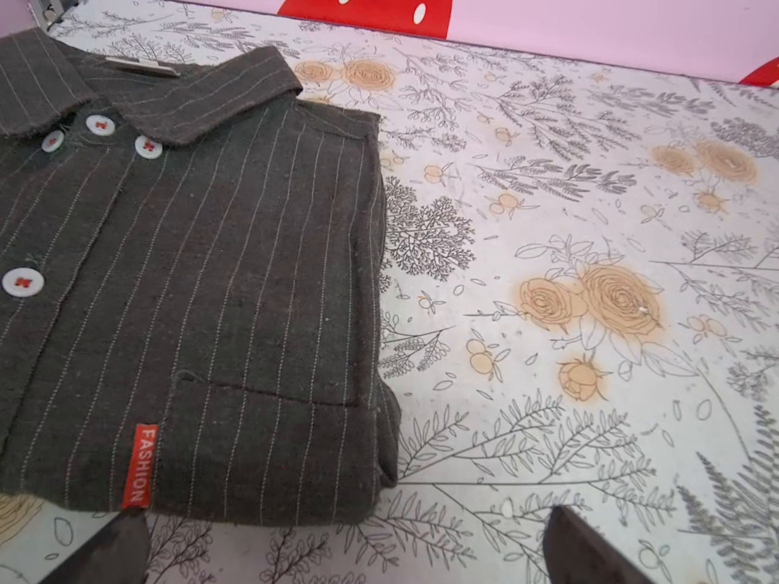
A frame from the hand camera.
Operator: Is the shirt at pixel (x=89, y=293) higher or lower than the gripper's aim point in the wrist camera, and by what distance?
(A) down 0.022 m
(B) up 0.022 m
Robot: B
Operator: Left/right offset of the shirt at pixel (x=89, y=293) with respect to the end effector?
(A) right 0.095 m
(B) left 0.095 m
Robot: B
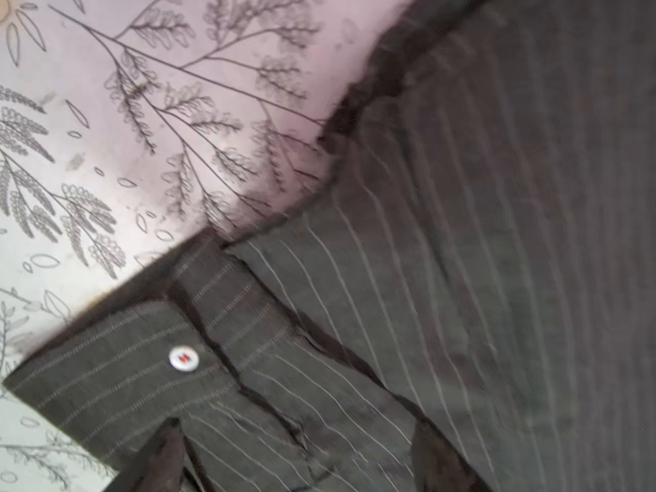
Operator: Left/right offset of the buttoned cuff at pixel (x=117, y=375) with respect to the end effector?
(A) right 0.070 m
(B) left 0.070 m
Robot: B
